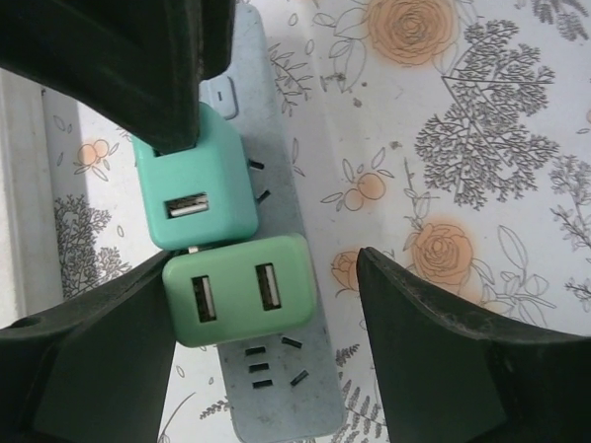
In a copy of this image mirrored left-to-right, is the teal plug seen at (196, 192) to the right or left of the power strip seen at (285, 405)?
right
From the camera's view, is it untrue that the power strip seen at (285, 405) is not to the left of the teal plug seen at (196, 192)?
no
